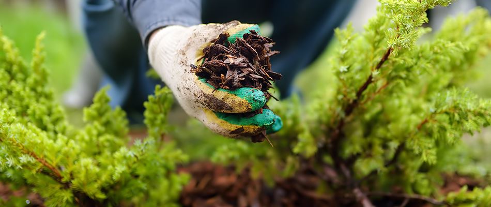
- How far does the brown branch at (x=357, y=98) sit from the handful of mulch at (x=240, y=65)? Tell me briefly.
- Around 20.5 centimetres.
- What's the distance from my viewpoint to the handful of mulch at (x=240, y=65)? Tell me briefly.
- About 44.7 centimetres.
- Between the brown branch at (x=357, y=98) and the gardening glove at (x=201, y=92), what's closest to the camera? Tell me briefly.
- The gardening glove is closer to the camera.
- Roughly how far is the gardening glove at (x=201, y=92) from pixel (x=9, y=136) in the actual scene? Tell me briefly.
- Somewhere around 21.1 centimetres.
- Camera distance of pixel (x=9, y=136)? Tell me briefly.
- Looks like 46.9 centimetres.
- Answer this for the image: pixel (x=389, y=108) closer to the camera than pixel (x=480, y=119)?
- no
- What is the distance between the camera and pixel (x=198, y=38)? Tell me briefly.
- Estimated at 48.2 centimetres.
